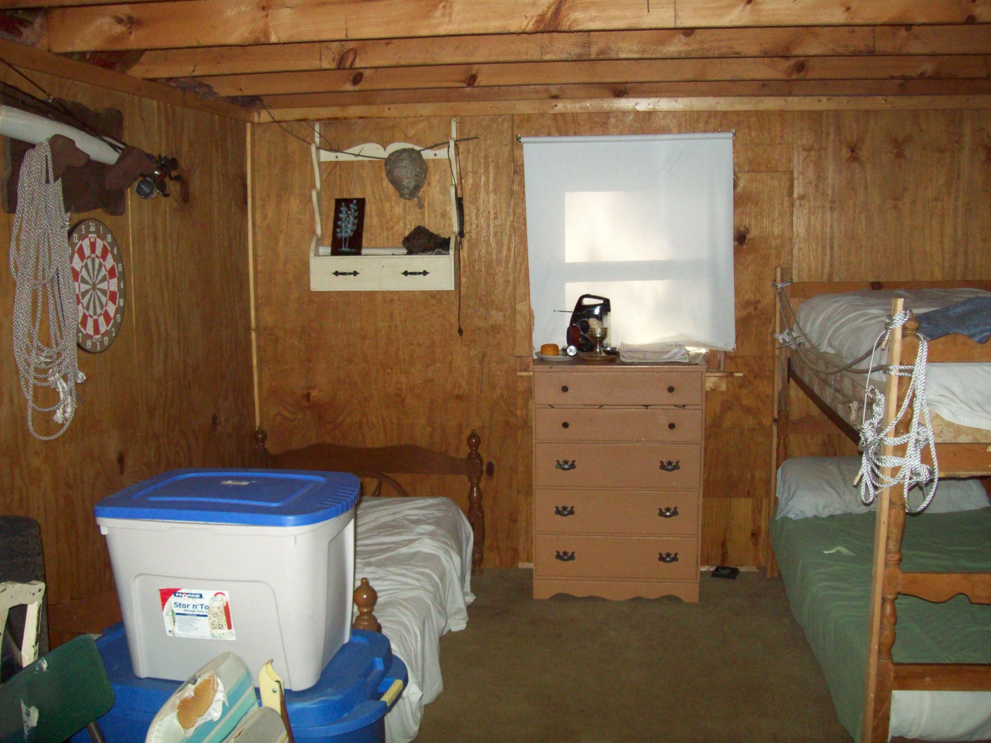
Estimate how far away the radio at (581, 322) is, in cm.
441.8
